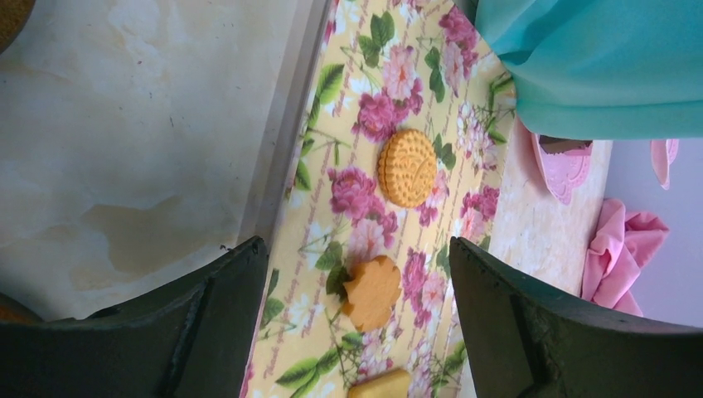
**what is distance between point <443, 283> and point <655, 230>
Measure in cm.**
~62 cm

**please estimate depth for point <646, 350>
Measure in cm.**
~5 cm

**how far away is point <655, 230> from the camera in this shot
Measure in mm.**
~659 mm

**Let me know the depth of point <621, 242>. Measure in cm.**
~62 cm

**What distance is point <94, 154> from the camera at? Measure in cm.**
~12 cm

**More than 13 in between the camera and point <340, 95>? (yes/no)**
no

